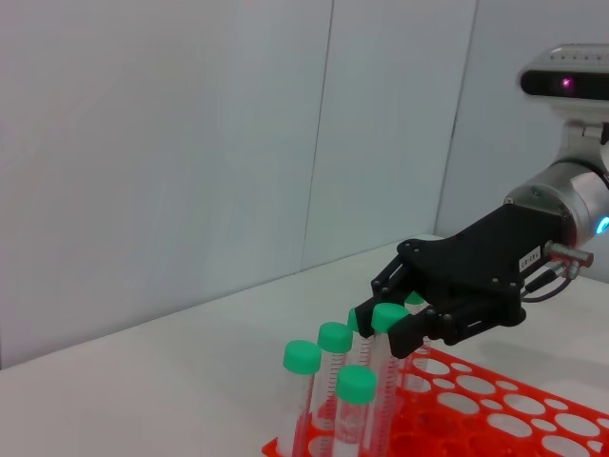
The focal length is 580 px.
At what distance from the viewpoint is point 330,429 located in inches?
14.05

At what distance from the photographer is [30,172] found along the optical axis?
467mm

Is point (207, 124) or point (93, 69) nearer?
point (93, 69)

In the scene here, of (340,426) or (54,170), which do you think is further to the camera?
(54,170)

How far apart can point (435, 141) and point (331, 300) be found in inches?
15.87

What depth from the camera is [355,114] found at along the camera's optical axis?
0.779 metres

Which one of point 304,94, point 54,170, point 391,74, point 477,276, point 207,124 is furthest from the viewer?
point 391,74

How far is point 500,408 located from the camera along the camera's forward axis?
0.431 m

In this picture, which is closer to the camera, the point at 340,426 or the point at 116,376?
the point at 340,426

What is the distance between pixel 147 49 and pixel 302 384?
0.341 meters

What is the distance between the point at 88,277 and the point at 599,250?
2.445 ft

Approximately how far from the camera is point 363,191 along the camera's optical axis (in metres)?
0.846

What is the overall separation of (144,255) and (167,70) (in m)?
0.179

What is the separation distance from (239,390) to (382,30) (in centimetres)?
51.6

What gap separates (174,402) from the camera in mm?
463

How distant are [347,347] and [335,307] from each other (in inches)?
13.16

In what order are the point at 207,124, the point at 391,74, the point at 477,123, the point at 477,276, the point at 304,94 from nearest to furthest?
the point at 477,276, the point at 207,124, the point at 304,94, the point at 391,74, the point at 477,123

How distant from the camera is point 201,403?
466 millimetres

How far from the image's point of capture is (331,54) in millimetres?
707

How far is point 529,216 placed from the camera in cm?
40.5

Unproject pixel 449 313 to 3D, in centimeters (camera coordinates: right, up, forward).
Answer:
(8.8, -4.8, 33.6)

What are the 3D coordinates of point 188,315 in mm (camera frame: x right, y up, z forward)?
(-115, -90, 615)

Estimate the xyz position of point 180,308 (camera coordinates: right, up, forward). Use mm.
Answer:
(-128, -85, 633)
